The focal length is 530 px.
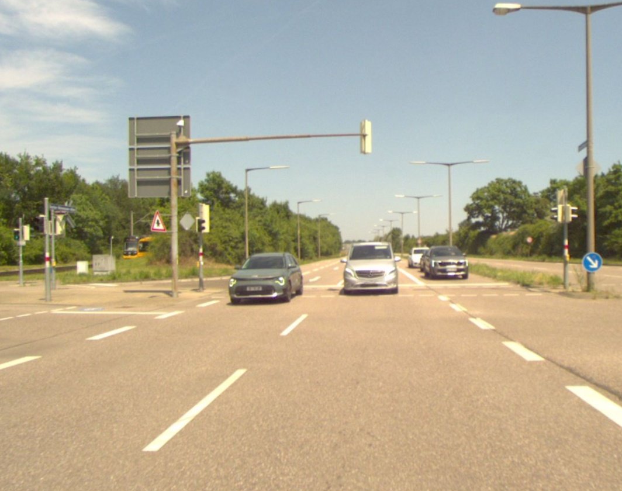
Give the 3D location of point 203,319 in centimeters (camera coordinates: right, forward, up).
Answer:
(-265, 1412, -192)

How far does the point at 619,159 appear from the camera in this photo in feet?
148

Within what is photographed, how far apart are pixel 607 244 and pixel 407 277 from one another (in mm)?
27222

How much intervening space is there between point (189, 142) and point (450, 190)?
29.7 m

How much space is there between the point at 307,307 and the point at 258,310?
4.75ft

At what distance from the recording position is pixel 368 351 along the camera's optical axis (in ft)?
28.6

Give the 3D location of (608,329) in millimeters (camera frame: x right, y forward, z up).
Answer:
(5597, 9279, -1567)

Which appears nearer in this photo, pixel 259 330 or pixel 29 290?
pixel 259 330

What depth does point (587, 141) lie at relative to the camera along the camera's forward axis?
15607mm

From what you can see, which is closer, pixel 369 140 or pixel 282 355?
pixel 282 355

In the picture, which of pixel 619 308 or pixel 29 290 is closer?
pixel 619 308

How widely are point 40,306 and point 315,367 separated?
46.4ft

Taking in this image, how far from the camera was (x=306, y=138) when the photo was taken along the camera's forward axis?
19014 mm

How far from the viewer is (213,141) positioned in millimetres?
19771

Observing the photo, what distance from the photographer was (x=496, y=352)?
25.6 feet

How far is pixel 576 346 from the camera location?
26.1ft

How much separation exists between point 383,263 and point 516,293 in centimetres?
498

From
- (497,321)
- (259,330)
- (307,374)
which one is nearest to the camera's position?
(307,374)

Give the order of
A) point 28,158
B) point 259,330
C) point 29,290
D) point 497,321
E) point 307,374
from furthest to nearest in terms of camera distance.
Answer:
point 28,158 > point 29,290 > point 259,330 > point 497,321 > point 307,374

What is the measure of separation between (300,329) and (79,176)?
75451 millimetres

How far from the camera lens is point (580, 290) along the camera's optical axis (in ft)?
55.4

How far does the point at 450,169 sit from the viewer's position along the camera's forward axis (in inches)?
1772

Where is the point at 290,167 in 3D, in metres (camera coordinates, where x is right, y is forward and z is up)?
(-1.38, 45.68, 6.56)
